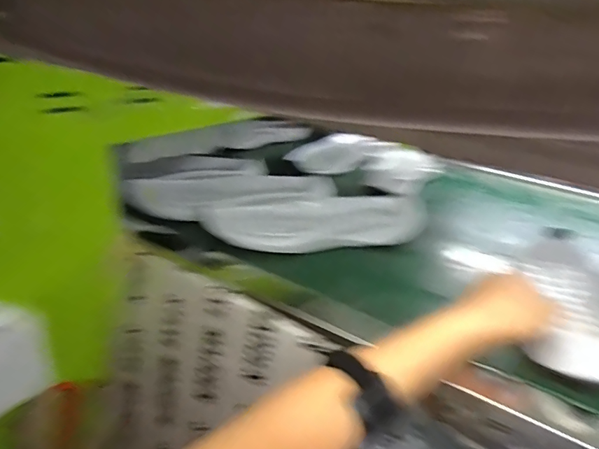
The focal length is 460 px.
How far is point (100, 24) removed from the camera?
15.25 inches

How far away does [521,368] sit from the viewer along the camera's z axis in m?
0.421

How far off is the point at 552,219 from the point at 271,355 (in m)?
0.556

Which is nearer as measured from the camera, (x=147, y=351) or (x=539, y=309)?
(x=539, y=309)

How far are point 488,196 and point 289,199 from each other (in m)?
0.409

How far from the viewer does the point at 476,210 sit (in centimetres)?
76.7

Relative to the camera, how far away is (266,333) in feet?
1.566

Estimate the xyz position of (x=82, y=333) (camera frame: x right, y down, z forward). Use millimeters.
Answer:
(-260, 132, 570)

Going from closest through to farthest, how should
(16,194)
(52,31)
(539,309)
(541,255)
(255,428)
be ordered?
(255,428) → (52,31) → (539,309) → (16,194) → (541,255)

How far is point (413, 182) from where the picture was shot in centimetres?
84.3

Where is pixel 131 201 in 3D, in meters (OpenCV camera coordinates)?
(-0.254, -0.036, 0.715)

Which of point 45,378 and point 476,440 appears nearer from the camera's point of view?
point 45,378

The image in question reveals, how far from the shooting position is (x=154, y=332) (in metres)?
0.571

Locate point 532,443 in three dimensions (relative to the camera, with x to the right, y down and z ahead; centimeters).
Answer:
(37.0, 34.7, 72.3)

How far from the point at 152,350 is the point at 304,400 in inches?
13.43

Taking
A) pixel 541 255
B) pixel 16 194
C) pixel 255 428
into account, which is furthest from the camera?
pixel 541 255

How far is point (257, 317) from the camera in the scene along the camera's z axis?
1.561ft

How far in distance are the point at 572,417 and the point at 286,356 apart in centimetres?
26.9

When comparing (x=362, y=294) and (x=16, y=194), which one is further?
(x=362, y=294)

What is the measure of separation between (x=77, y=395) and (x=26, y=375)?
0.118 metres

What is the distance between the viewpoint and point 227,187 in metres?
0.754

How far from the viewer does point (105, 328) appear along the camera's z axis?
57.7cm
